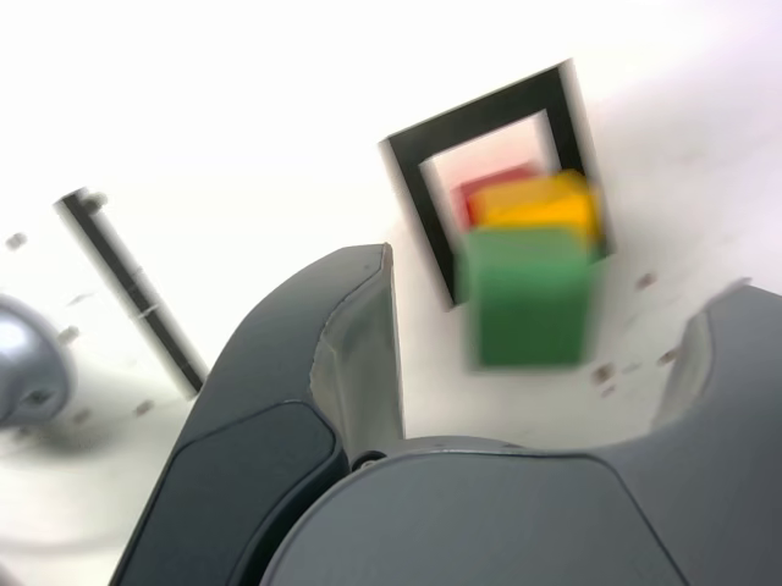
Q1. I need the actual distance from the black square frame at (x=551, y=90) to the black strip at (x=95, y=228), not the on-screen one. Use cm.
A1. 26.7 centimetres

